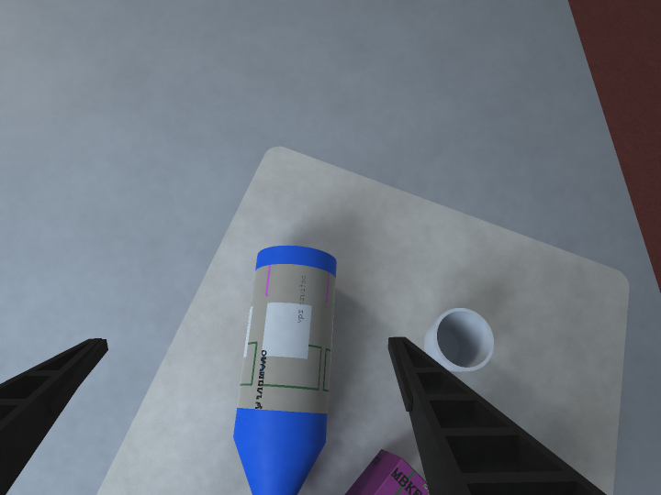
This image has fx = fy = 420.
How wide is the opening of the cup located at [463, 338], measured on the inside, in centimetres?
4.3

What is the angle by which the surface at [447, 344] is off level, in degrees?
0

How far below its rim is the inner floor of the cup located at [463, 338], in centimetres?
4.5

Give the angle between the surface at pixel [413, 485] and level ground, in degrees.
0

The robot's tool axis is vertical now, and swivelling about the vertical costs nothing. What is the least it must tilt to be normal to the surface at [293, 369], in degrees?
8

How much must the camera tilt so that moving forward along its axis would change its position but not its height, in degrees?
68

